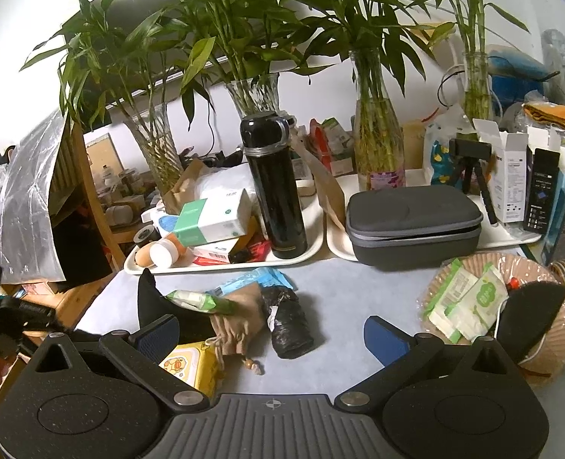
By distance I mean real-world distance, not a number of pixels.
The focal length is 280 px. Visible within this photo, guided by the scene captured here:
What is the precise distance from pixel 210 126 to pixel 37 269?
833 mm

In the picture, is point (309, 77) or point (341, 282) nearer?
point (341, 282)

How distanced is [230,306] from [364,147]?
38.5 centimetres

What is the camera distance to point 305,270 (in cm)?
44.7

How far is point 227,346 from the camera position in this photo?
12.28 inches

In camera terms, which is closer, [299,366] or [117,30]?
[299,366]

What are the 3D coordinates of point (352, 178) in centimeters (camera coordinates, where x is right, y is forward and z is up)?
(17.1, 67.7, 12.8)

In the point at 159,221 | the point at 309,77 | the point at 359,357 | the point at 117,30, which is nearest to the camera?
the point at 359,357

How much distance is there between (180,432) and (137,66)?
60.4cm

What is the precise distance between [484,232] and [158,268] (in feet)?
2.01

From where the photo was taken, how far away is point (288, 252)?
0.47 meters

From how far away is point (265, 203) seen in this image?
0.44m

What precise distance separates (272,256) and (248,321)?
0.553 feet

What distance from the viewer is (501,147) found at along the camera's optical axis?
348 mm

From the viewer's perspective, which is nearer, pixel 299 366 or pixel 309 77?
pixel 299 366

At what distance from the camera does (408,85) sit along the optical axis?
834 millimetres

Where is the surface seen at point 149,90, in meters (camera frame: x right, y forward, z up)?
(-0.273, 0.497, 0.297)

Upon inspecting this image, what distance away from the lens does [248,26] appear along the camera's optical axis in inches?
15.65

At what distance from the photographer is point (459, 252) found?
0.34m

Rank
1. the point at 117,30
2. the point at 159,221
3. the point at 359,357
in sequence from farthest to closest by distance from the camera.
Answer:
1. the point at 159,221
2. the point at 117,30
3. the point at 359,357

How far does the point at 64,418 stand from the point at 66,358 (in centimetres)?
3.0

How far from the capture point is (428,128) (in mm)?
534

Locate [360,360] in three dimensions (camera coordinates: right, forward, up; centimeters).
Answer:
(9.2, 29.6, -15.0)
